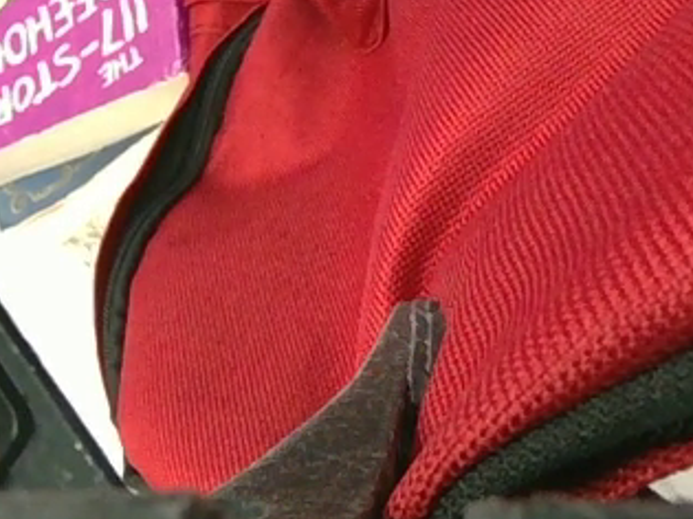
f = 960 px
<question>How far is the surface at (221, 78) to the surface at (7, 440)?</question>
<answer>It comes to 0.214 m.</answer>
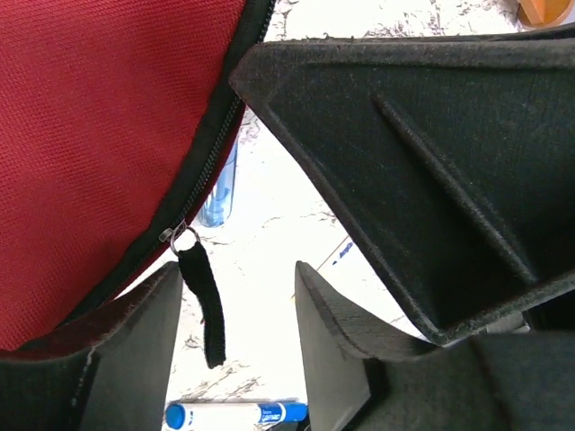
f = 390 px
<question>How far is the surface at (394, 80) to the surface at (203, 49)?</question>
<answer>It comes to 0.062 m.</answer>
